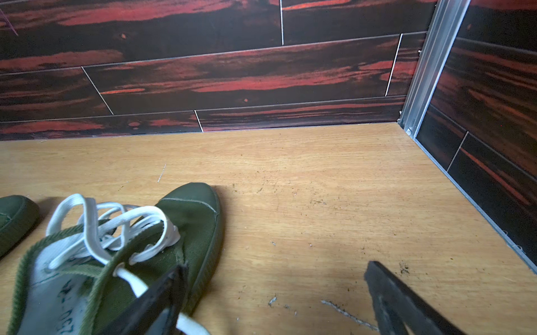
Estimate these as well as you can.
(1) Fingertips: closer than 30 cm to the shoe at <86, 271>? (Y/N)
Solution: Y
